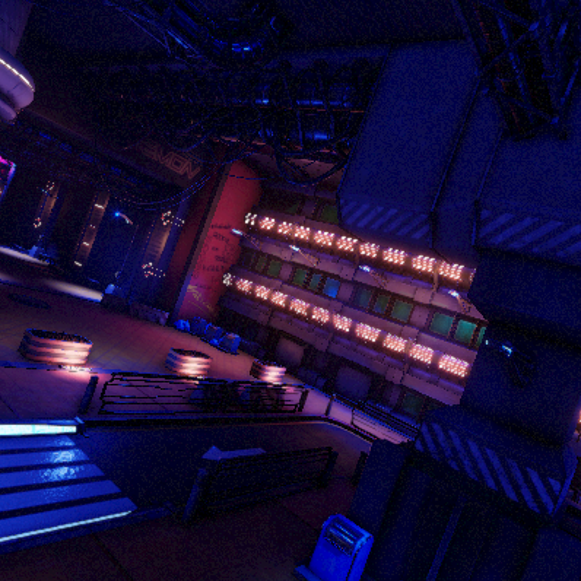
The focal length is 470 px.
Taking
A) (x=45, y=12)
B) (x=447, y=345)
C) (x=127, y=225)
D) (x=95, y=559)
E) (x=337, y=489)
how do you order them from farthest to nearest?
1. (x=127, y=225)
2. (x=447, y=345)
3. (x=45, y=12)
4. (x=337, y=489)
5. (x=95, y=559)

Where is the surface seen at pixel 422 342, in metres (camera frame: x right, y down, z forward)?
(7.16, 2.81, 25.71)

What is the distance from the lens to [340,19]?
13.0 meters

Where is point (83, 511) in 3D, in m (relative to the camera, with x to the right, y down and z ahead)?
(-3.95, 4.22, 8.84)

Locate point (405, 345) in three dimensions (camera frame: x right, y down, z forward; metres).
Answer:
(6.20, 2.97, 25.67)

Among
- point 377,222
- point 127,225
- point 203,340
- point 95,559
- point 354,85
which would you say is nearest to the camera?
point 95,559

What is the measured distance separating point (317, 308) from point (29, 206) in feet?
115

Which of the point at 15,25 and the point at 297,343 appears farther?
the point at 297,343

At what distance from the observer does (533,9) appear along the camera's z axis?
6.00 metres

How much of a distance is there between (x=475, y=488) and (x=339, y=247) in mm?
21237

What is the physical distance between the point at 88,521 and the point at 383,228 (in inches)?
381

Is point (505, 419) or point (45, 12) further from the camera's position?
point (45, 12)

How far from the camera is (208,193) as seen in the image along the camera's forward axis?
3220cm

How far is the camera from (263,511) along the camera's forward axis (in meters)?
11.0

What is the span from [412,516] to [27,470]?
26.0 feet

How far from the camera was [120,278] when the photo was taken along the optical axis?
1403 inches

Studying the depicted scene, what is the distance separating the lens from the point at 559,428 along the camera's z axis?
9.16 metres

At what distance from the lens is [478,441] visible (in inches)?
375

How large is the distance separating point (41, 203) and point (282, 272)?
87.6 feet

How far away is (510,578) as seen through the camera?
8.45 meters

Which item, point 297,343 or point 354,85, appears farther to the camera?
point 297,343

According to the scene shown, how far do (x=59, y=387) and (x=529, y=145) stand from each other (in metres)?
13.8

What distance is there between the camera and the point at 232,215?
33.4 m
